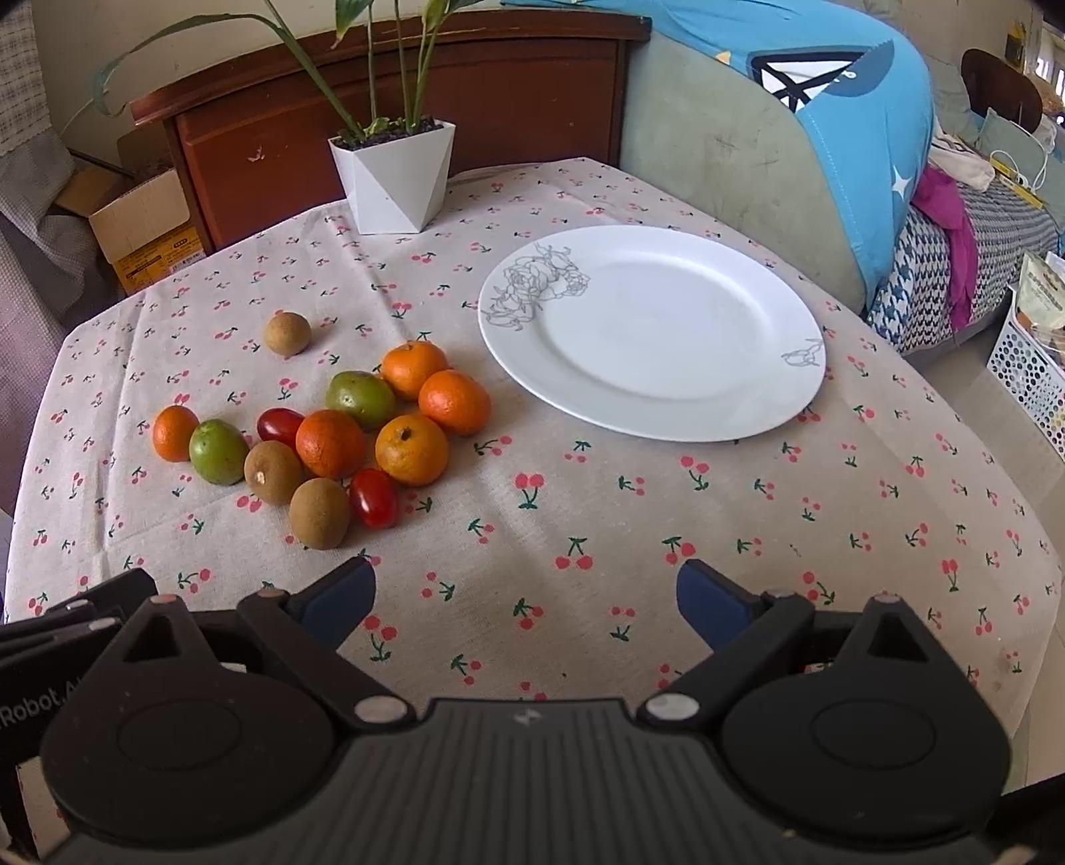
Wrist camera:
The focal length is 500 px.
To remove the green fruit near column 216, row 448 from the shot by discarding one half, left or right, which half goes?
left
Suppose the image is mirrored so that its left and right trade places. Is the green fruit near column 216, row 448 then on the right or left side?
right
